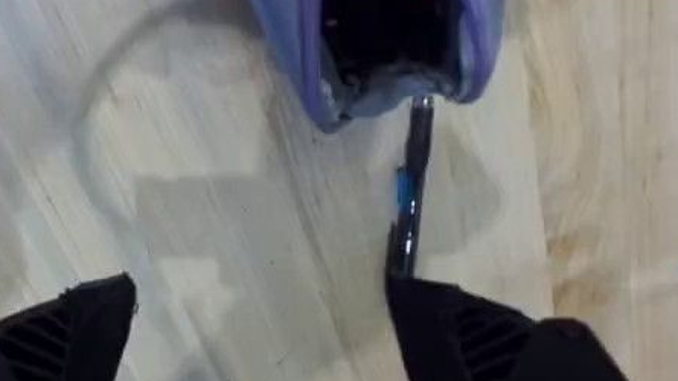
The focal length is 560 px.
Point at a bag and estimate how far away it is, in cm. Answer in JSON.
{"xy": [375, 44], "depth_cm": 26.4}
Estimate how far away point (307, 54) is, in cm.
20.9
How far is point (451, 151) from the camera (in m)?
0.31
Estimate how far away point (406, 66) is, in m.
0.26
